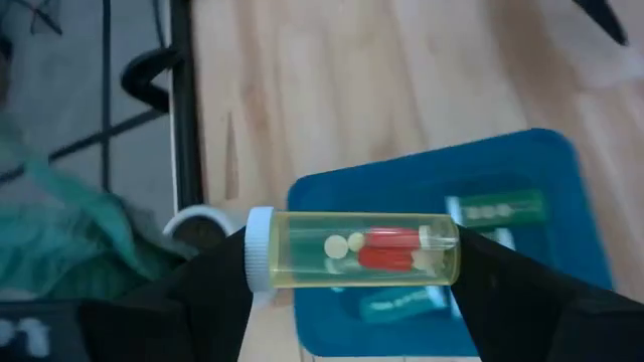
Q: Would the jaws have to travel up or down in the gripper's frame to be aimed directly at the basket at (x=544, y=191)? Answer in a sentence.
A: It's down in the gripper's frame.
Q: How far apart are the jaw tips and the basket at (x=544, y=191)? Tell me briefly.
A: Close to 179 mm.
